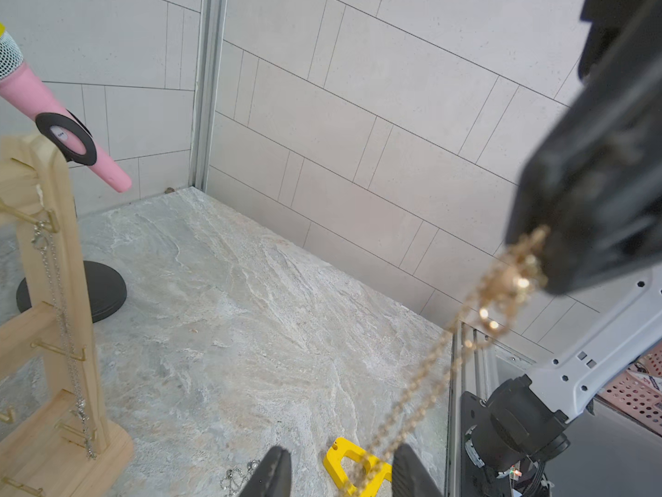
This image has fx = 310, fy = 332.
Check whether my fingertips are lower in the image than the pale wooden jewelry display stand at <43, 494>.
No.
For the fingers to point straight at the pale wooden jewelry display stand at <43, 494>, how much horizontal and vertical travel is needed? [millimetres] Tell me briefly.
Go 236 mm left and 163 mm down.
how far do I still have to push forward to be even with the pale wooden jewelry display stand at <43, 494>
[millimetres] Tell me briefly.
82 mm along the approach axis.
